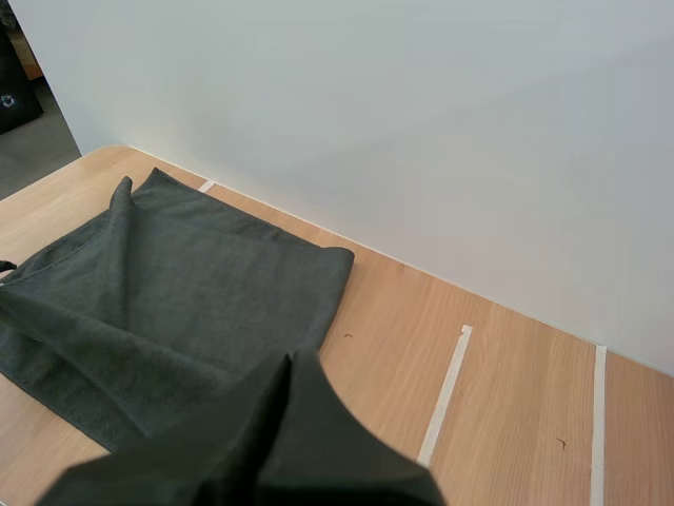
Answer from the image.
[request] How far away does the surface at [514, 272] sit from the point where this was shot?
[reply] about 20.1 in
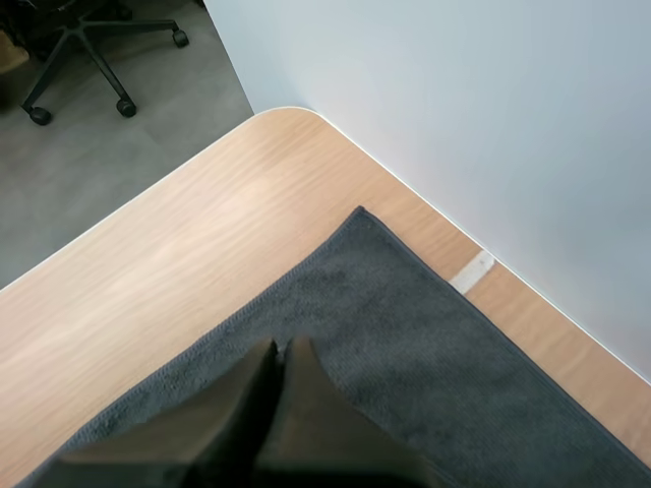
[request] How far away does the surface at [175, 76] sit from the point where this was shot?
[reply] about 59.5 in
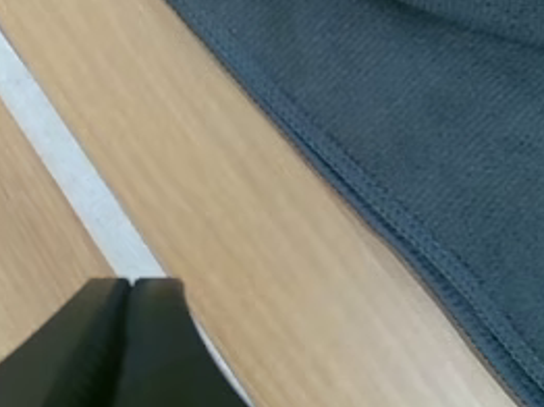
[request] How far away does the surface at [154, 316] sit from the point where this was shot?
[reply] about 4.5 in
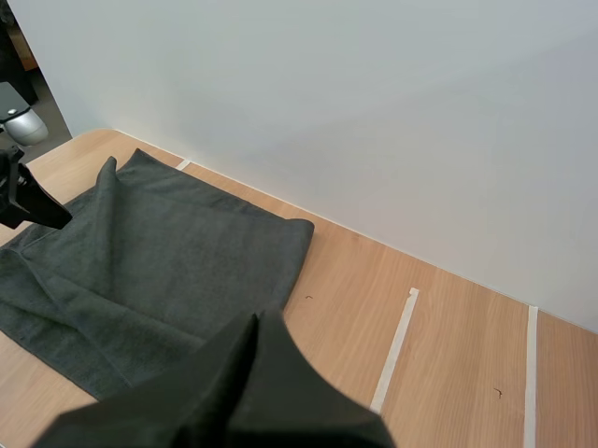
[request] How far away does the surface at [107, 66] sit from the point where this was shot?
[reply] about 23.7 in
